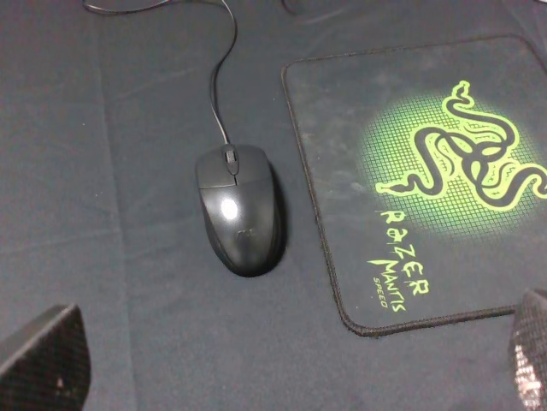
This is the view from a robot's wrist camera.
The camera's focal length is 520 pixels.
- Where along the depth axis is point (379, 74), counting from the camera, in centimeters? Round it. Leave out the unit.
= 49
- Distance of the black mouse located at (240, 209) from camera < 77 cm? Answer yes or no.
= Yes.
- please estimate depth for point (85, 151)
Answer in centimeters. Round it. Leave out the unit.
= 44
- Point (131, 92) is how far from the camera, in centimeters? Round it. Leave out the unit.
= 48
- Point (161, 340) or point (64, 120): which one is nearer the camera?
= point (161, 340)
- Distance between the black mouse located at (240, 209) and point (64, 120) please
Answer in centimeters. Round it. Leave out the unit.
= 20
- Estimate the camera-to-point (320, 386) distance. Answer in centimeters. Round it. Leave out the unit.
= 34
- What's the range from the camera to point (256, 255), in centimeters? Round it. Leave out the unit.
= 37
